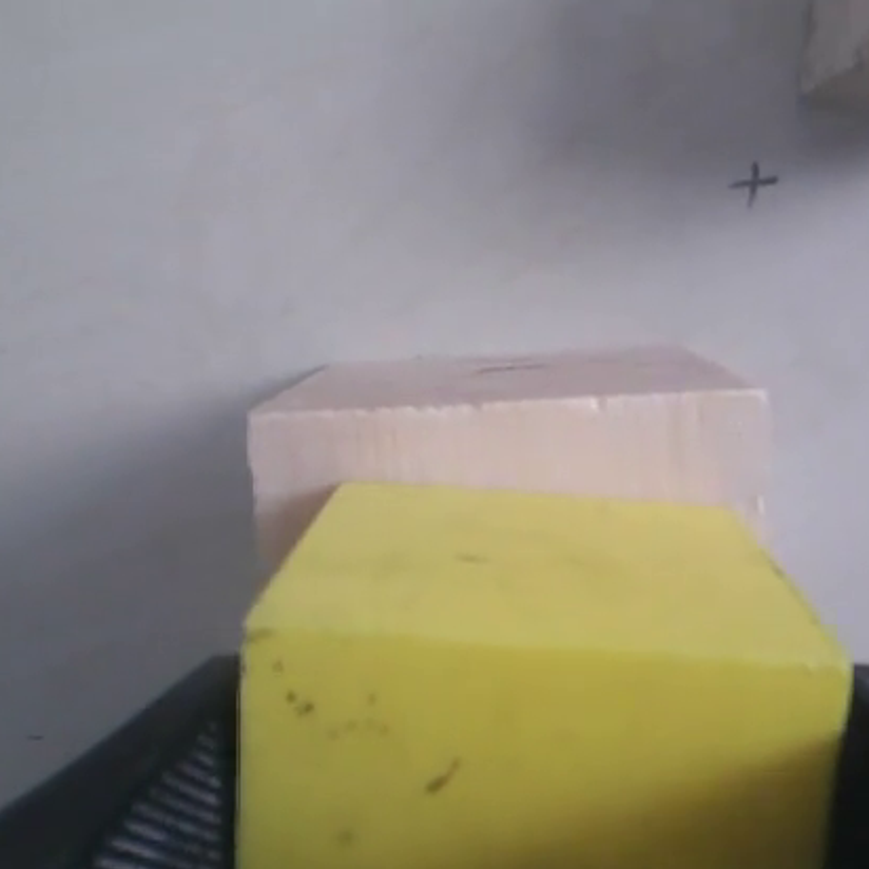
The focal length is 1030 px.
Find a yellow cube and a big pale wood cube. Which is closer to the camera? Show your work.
Yellow cube: pixel (543, 722), depth ≈ 10.2 cm
Big pale wood cube: pixel (638, 422), depth ≈ 15.7 cm
Depths: 10.2 < 15.7
Closer: yellow cube
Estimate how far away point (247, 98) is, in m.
0.221
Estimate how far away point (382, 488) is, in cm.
15.3
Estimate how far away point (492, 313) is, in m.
0.231
